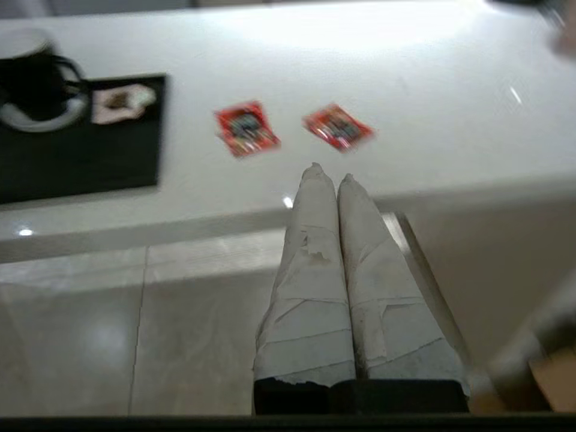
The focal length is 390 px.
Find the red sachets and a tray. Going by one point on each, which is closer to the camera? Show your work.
Red sachets: pixel (246, 128), depth ≈ 52.2 cm
Tray: pixel (36, 168), depth ≈ 47.1 cm
Depths: 47.1 < 52.2
Closer to the camera: tray
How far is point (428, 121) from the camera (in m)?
0.560
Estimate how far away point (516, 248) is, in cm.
94.0
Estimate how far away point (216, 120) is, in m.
0.549
